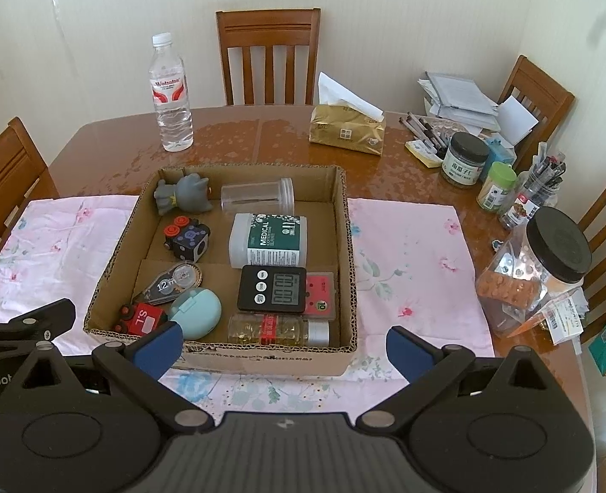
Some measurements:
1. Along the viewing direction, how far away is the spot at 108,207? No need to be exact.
17 in, roughly.
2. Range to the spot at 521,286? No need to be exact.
I'd estimate 12 in.
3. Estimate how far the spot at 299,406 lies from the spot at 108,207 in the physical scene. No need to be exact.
Straight line: 16 in.
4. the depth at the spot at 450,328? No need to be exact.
About 13 in from the camera.
